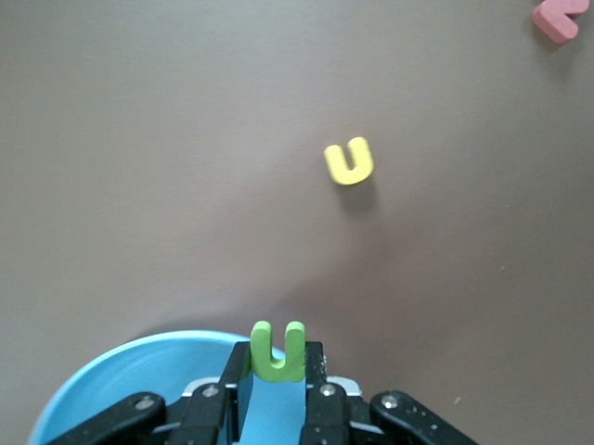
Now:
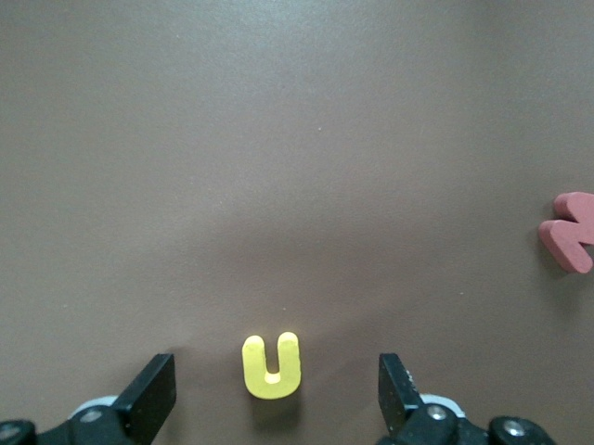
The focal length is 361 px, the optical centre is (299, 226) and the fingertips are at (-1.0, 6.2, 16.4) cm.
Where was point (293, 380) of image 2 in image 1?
[368, 167]
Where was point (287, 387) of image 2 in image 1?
[364, 172]
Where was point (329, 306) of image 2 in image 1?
[381, 112]
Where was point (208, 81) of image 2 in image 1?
out of view
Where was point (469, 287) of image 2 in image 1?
[483, 76]
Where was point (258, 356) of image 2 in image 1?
[338, 157]
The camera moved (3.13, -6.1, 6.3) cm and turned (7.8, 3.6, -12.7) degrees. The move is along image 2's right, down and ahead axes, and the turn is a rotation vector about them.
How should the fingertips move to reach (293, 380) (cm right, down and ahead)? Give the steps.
Match in image 1: (368, 167)
Lens distortion: small
Corrected for the turn = (368, 167) rotated by (-7.8, -3.6, 12.7) degrees = (350, 230)
Shift in y = 230 - 380 = -150 px
Pixels from centre = 230 - 226 = 4 px
Depth = (focal length × move down - pixels from centre × move ahead) / shift = (361 × (-6.1) - 4 × 6.3) / (-150) = (-2202.1 - 25.2) / (-150) = -2227.3 / (-150) = 14.8 cm
Right of the camera = (x - centre x) × depth / focal length = (293 - 299) × 14.8 / 361 = -0.2 cm
Down from the camera = (y - centre y) × depth / focal length = (380 - 226) × 14.8 / 361 = 6.3 cm
From the fingertips = (right, down, depth) - fingertips = (-0.2, 6.3, 14.8) - (-1.0, 6.2, 16.4) = (0.8, 0.1, -1.6) cm
Is that point where the fingertips would close? yes
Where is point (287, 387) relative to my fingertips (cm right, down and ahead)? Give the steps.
Match in image 1: (364, 172)
Lens distortion: small
Corrected for the turn = (364, 172) rotated by (-7.8, -3.6, 12.7) degrees = (345, 234)
Shift in y = 234 - 387 = -153 px
Pixels from centre = 234 - 226 = 8 px
Depth = (focal length × move down - pixels from centre × move ahead) / shift = (361 × (-6.1) - 8 × 6.3) / (-153) = (-2202.1 - 50.4) / (-153) = -2252.5 / (-153) = 14.7 cm
Right of the camera = (x - centre x) × depth / focal length = (287 - 299) × 14.7 / 361 = -0.5 cm
Down from the camera = (y - centre y) × depth / focal length = (387 - 226) × 14.7 / 361 = 6.6 cm
From the fingertips = (right, down, depth) - fingertips = (-0.5, 6.6, 14.7) - (-1.0, 6.2, 16.4) = (0.5, 0.4, -1.7) cm
Is that point where the fingertips would close? yes
